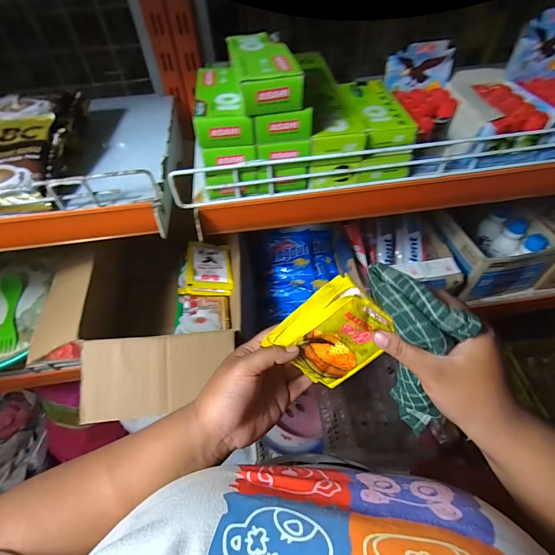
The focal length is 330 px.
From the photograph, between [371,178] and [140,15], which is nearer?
[371,178]

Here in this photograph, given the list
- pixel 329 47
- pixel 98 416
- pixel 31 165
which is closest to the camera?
pixel 31 165

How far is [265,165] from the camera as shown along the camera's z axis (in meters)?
0.34

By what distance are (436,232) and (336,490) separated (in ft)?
1.76

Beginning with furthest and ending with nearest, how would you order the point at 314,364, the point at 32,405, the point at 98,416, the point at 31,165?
1. the point at 32,405
2. the point at 98,416
3. the point at 31,165
4. the point at 314,364

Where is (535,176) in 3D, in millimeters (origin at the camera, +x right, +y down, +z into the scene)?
(319, -125, 411)

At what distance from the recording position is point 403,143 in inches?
13.59

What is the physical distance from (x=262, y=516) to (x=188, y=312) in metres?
0.43

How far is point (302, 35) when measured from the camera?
555 mm

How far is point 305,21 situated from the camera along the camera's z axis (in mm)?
544

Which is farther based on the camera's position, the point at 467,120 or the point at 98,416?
the point at 98,416

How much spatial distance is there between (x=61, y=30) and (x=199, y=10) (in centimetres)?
23.1

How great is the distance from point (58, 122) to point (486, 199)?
538 mm

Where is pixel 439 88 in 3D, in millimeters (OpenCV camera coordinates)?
(200, -233, 409)

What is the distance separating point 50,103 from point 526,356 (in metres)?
1.78

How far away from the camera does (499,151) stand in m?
0.37

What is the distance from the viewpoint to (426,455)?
1.09 metres

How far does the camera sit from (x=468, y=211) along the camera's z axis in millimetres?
659

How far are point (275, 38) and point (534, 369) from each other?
1.64m

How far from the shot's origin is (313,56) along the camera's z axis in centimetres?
48.0

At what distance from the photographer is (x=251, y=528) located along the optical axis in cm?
18.9

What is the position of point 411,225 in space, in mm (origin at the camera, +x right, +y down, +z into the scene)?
(269, -105, 667)
